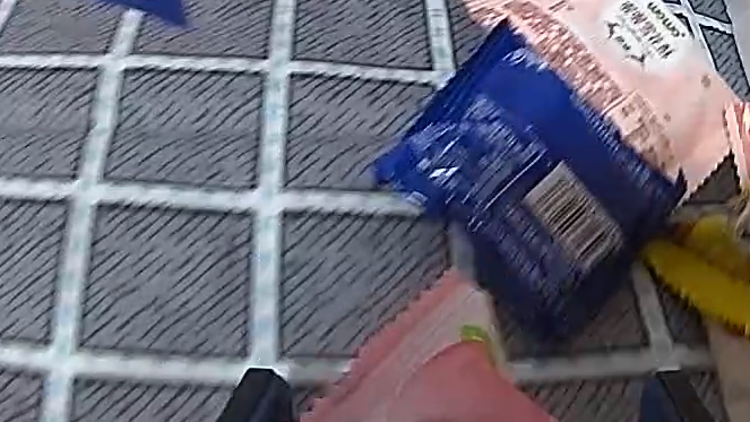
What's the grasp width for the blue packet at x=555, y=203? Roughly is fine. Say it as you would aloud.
six centimetres
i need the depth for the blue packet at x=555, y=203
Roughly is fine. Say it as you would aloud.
fifteen centimetres
